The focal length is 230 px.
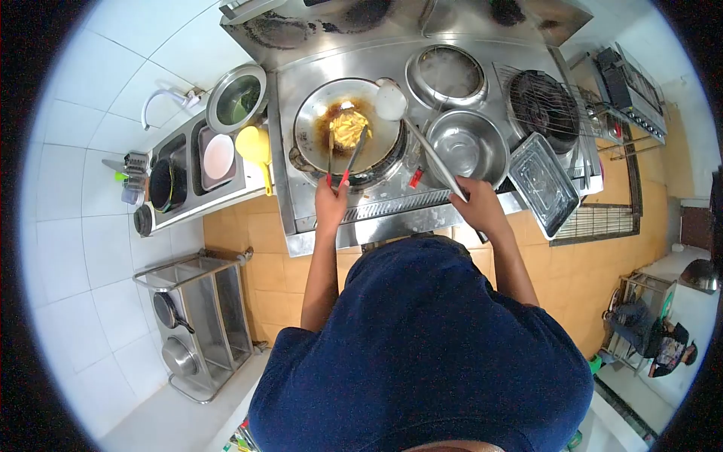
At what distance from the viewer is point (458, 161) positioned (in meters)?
0.748

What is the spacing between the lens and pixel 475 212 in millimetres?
395

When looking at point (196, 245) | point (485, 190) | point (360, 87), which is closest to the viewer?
point (485, 190)

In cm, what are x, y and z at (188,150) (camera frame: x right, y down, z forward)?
(-93.8, -37.9, 83.8)

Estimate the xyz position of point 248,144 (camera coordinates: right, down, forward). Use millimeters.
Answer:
(-451, -288, 703)

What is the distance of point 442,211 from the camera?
717 millimetres

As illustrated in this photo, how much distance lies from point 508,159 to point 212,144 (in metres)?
1.262

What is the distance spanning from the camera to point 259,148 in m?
0.719

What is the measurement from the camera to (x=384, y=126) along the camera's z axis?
0.680m

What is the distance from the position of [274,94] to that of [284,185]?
0.366 m

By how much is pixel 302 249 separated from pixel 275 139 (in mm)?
403

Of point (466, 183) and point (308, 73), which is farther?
point (308, 73)

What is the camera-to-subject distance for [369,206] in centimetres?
77.3

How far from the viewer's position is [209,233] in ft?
5.046

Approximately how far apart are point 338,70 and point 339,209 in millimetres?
1225

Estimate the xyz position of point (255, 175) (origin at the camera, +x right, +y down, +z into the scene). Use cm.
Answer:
(-46.8, -19.3, 80.5)

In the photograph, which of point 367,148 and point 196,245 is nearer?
point 367,148

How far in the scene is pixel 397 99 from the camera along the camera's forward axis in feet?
1.944

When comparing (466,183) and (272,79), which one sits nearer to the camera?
(466,183)

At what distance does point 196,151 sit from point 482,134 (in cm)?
127.8

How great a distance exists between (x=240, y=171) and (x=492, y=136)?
96.9 centimetres

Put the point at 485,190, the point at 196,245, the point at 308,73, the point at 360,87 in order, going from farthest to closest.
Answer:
1. the point at 196,245
2. the point at 308,73
3. the point at 360,87
4. the point at 485,190

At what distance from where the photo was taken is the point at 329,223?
525 mm
